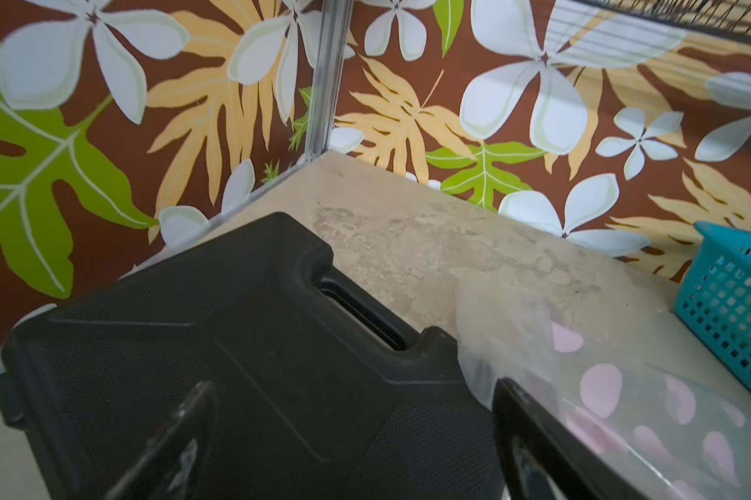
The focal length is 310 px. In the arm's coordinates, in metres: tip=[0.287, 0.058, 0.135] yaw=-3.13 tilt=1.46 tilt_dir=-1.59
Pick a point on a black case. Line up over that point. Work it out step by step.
Black case: at (216, 360)
Where the gripper would land: (323, 484)
Gap right in the image: about -0.060 m
Gap up in the image: about 0.045 m
Image right, in the arm's axes = (cos(yaw), sin(yaw)) = (cos(-3.13), sin(-3.13)) = (-1.000, -0.012)
Image up, in the arm's axes = (-sin(yaw), cos(yaw)) = (0.012, -1.000)
Move = gap right * image right + gap up * image up = -0.060 * (-1.000, -0.012) + 0.045 * (0.012, -1.000) = (0.061, -0.044) m
Target = tip + move = (0.287, 0.058) + (0.061, -0.044) = (0.348, 0.014) m
Length of the move = sqrt(0.061^2 + (-0.044)^2) = 0.075 m
Lined up before the move (within 0.02 m)? 0.075 >= 0.02, so no
